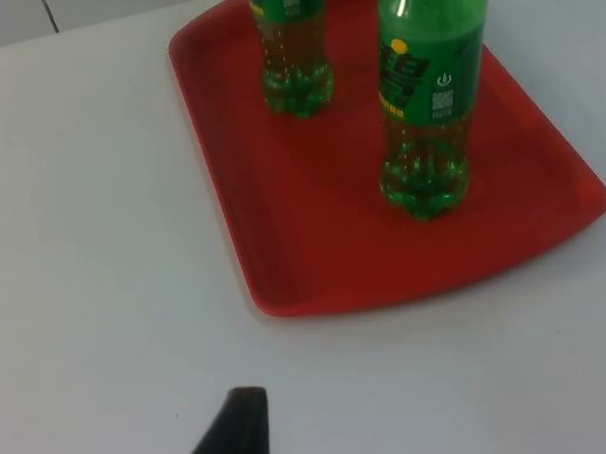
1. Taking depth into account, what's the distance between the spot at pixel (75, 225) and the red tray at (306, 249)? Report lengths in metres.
0.180 m.
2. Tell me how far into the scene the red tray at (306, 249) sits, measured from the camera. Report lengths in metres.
0.508 m.
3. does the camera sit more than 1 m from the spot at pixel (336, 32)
No.
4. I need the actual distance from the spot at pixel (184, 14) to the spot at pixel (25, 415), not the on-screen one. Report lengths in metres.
0.431 m.
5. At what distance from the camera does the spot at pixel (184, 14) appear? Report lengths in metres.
0.718 m.
